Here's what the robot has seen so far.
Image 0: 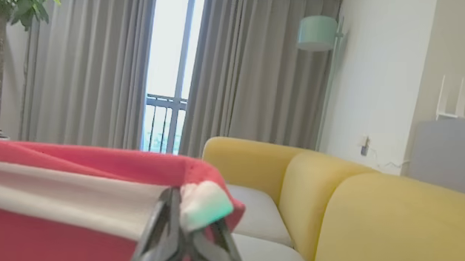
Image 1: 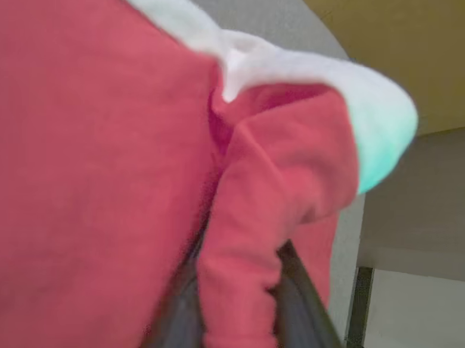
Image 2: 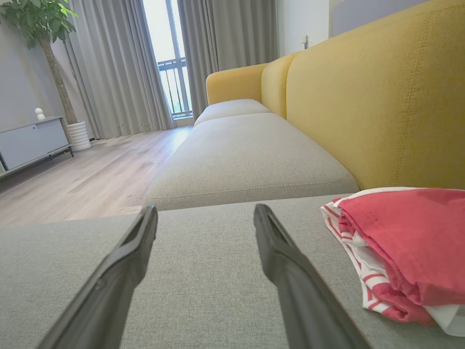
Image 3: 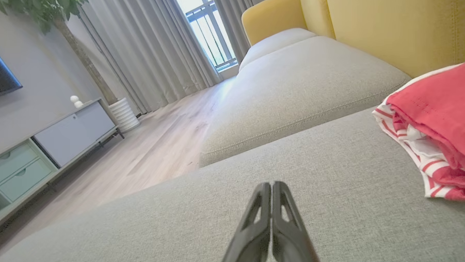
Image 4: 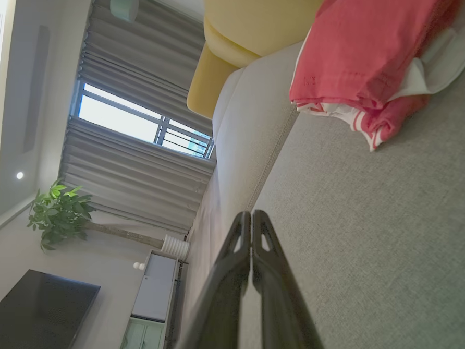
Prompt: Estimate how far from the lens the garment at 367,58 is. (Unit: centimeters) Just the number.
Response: 17

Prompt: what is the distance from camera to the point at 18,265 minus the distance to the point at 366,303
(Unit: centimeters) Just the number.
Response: 252

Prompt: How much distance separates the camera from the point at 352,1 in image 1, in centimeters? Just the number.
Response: 31

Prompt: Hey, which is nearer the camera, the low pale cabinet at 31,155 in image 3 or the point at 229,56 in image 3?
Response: low pale cabinet at 31,155 in image 3

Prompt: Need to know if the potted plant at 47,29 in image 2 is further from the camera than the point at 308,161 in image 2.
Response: yes

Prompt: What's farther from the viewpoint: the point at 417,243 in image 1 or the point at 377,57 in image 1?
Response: point at 417,243 in image 1

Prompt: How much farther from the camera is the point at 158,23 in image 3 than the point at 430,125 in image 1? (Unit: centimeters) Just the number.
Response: 325

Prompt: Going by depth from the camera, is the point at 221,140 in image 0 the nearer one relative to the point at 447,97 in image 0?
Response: no

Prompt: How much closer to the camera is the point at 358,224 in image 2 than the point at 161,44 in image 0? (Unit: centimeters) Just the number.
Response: 344

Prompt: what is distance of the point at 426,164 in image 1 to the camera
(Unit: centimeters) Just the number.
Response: 45

